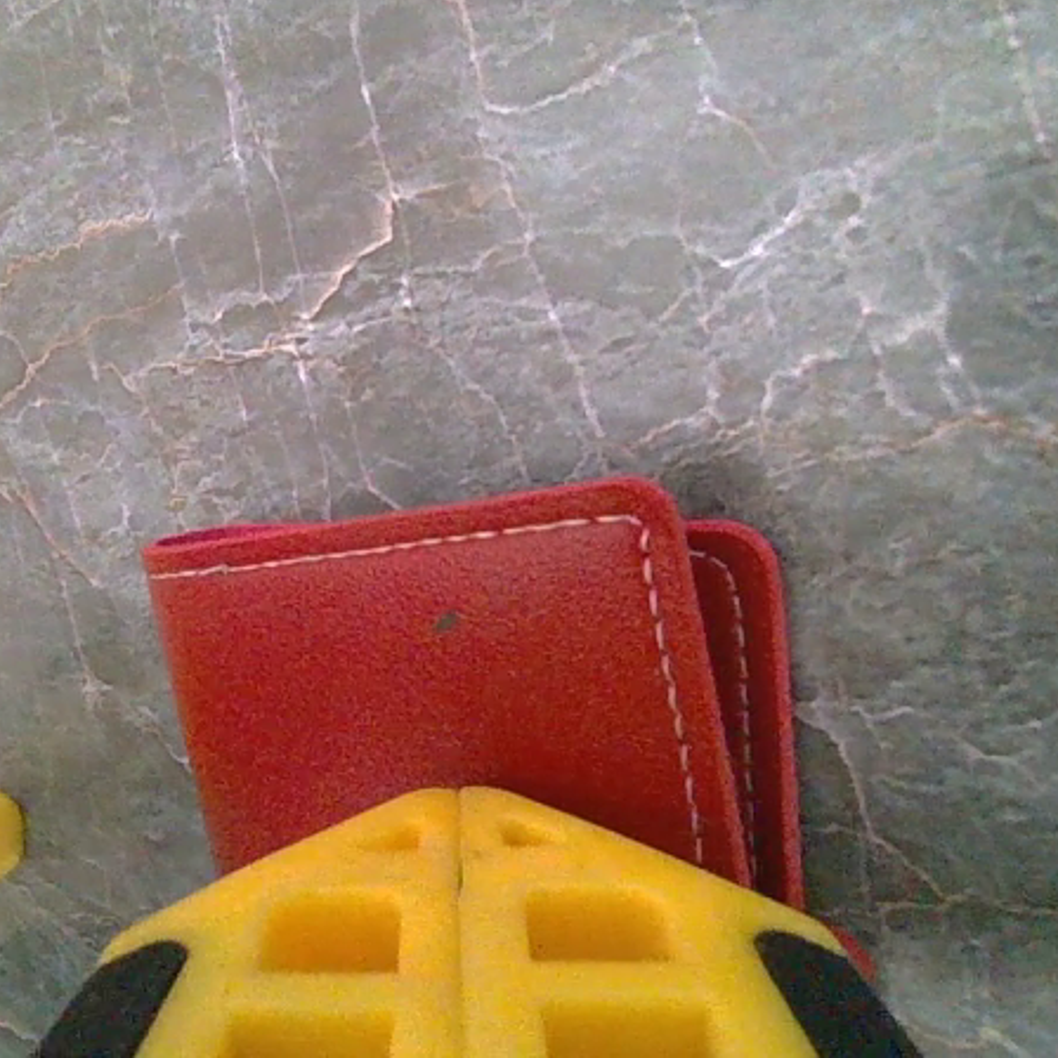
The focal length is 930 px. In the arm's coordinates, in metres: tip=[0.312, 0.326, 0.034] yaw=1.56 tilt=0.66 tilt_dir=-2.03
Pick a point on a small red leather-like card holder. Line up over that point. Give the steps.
Small red leather-like card holder: at (563, 645)
Going straight down, the gripper lands at: (548, 765)
Offset right in the image ~ 0.010 m
Offset up in the image ~ 0.021 m
Image right, in the arm's axes = (cos(yaw), sin(yaw)) = (cos(1.56), sin(1.56)) = (0.011, 1.000)
Image up, in the arm's axes = (-sin(yaw), cos(yaw)) = (-1.000, 0.011)
Move = offset right * image right + offset up * image up = 0.010 * (0.011, 1.000) + 0.021 * (-1.000, 0.011) = (-0.021, 0.010) m
New position = tip + move = (0.312, 0.326) + (-0.021, 0.010) = (0.291, 0.336) m
Length of the move = sqrt((-0.021)**2 + 0.010**2) = 0.023 m
Already lined up (within 0.02 m)? 0.023 >= 0.02, so no
